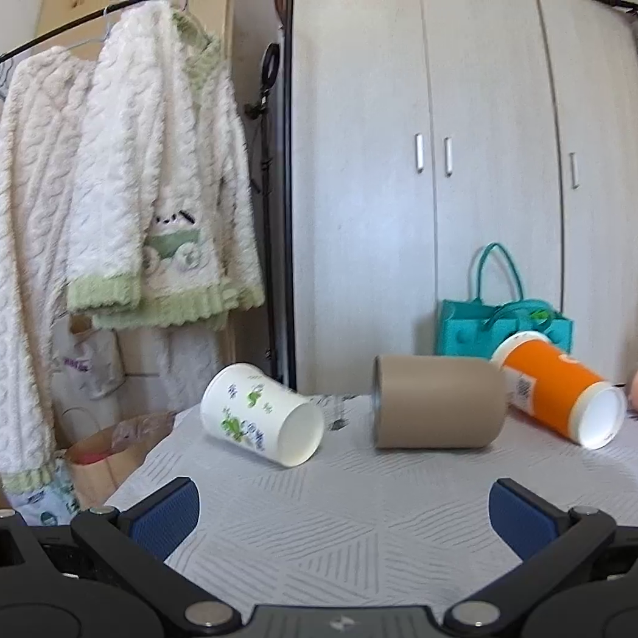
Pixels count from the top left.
### Which side of the teal handbag, left or right, should a spoon go if it must sit between the teal handbag and the white cup at (247, 408) in the picture?
left

### To drag a cursor across this photo from the orange cup at (558, 391) to the white cup at (247, 408), which way would you move the mouse, right or left?
left

### To set a cup down as far from the teal handbag as possible, which side of the image should it go on, right or left?
left

